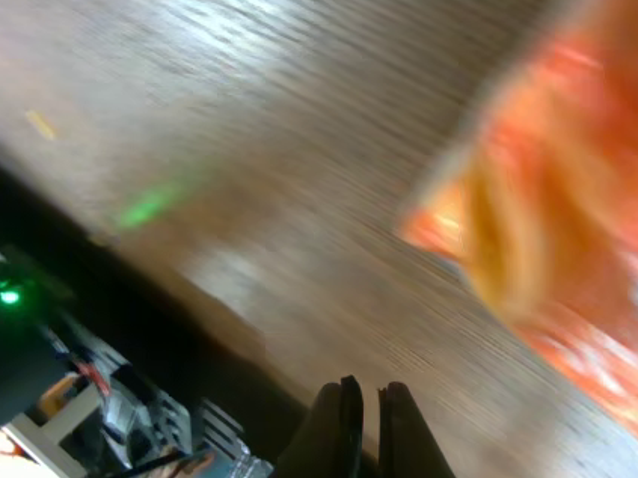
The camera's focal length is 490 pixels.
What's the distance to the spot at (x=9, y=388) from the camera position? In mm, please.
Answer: 233
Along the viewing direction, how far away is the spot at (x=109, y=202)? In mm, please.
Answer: 209
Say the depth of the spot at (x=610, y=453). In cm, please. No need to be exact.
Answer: 12
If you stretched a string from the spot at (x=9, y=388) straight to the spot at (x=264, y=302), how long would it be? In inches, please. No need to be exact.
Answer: 5
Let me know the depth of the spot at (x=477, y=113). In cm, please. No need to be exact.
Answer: 9
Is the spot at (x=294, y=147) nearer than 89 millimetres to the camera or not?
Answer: No
